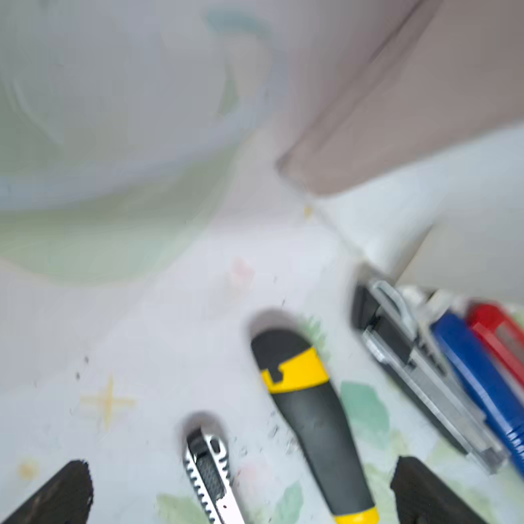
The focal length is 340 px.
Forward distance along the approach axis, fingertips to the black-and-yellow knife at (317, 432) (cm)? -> 8.9 cm in the pointing direction.
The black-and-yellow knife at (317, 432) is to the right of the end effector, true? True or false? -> True.
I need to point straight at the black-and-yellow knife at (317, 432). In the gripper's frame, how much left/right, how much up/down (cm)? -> The gripper should go 4.4 cm to the right and 8.1 cm down.
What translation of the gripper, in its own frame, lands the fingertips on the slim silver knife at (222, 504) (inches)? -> In the gripper's frame, the offset from the fingertips to the slim silver knife at (222, 504) is 0.6 in to the left, 4.9 in down and 2.9 in forward.
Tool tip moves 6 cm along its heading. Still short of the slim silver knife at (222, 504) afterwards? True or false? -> True.
